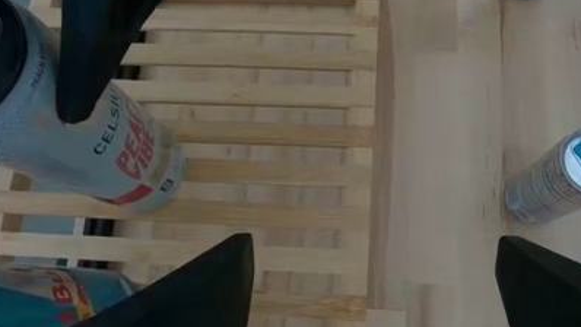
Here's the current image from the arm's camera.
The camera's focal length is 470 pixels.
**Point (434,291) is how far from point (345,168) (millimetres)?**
200mm or so.

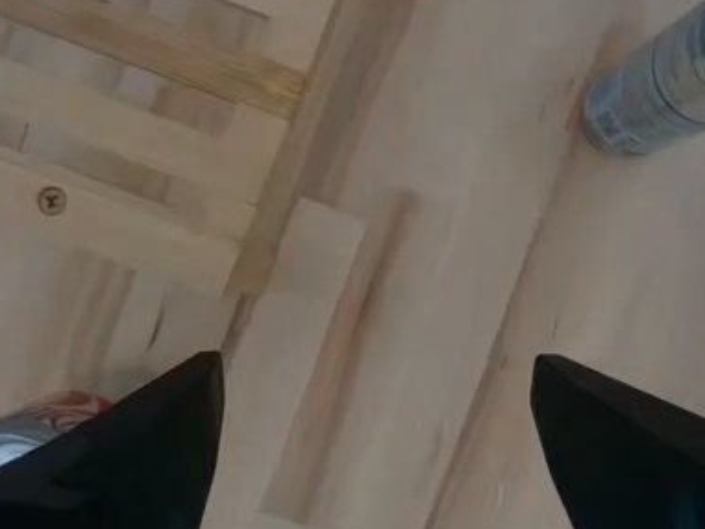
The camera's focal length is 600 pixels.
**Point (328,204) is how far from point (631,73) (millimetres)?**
169mm or so.

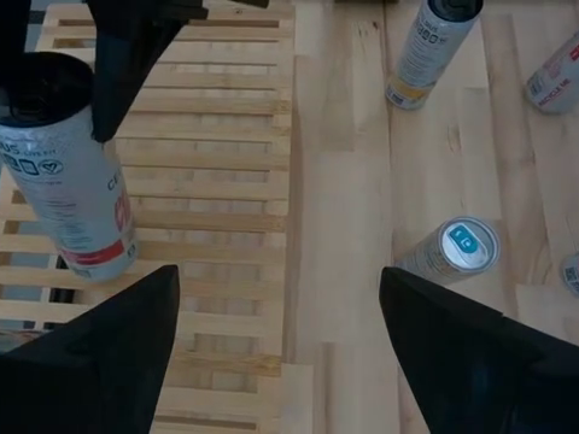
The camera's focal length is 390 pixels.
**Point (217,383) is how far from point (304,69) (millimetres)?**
444mm or so.

